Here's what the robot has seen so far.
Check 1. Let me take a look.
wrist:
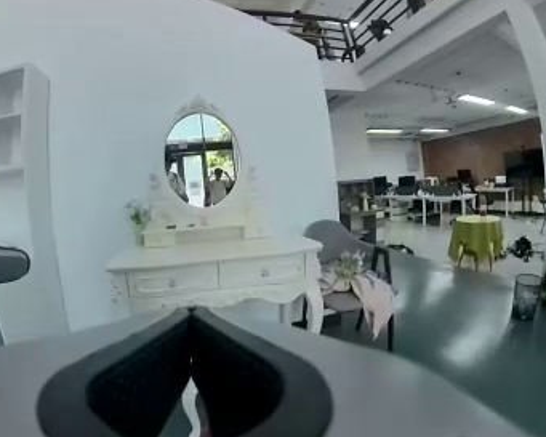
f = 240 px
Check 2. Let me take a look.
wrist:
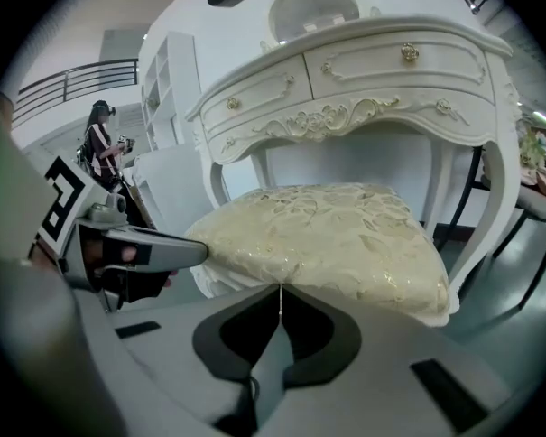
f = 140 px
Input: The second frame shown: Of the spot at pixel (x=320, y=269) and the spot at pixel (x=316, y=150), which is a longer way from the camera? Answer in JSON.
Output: {"estimate": "spot at pixel (x=316, y=150)"}
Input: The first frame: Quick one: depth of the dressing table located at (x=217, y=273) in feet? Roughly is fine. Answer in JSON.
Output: {"estimate_ft": 3}
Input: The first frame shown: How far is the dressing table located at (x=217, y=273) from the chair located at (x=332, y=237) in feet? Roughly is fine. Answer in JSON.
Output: {"estimate_ft": 3}
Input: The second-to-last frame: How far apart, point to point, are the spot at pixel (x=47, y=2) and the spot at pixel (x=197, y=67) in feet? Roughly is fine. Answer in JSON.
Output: {"estimate_ft": 5}
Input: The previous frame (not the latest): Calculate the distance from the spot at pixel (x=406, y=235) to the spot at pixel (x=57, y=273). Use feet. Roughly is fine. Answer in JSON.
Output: {"estimate_ft": 18}
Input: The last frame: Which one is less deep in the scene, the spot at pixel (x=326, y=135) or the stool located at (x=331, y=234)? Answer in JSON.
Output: {"estimate": "stool located at (x=331, y=234)"}
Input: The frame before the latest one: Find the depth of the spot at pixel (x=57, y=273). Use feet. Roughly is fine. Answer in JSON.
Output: {"estimate_ft": 4}
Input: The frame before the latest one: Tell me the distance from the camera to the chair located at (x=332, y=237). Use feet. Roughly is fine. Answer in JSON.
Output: {"estimate_ft": 5}
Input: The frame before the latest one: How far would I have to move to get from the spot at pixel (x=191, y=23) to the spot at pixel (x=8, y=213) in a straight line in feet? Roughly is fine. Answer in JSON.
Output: {"estimate_ft": 6}
